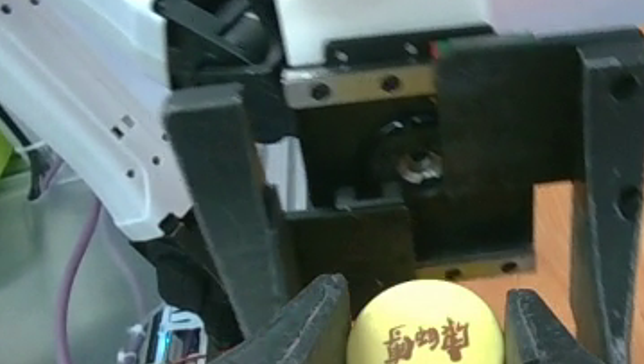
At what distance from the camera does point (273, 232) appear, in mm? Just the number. 216
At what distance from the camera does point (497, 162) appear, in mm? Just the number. 225
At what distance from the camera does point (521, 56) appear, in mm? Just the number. 206
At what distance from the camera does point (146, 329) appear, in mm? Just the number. 679
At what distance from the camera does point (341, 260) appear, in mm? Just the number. 246
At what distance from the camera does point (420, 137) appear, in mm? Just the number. 234
